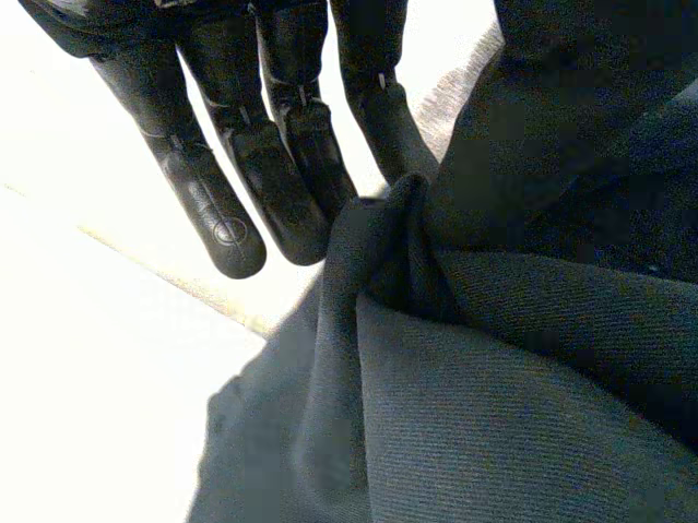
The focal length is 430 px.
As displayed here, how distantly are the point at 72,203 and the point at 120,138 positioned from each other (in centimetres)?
9.0

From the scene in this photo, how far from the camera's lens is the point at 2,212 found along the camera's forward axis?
43.6 cm

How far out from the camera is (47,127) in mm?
458

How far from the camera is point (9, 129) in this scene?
1.490 ft

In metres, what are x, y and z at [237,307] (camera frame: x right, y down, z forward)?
(-0.131, 0.054, 0.504)

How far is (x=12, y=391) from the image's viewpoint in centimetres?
45.2

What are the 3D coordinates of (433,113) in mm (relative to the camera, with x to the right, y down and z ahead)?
(68, -121, 349)

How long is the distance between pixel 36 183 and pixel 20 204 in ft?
0.117

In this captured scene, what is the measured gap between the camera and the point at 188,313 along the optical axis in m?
0.462

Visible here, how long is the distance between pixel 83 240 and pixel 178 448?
0.252m

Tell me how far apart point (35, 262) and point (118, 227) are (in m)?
0.087

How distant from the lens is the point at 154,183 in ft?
1.562

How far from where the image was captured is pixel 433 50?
482 millimetres

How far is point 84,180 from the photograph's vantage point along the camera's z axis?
18.43 inches
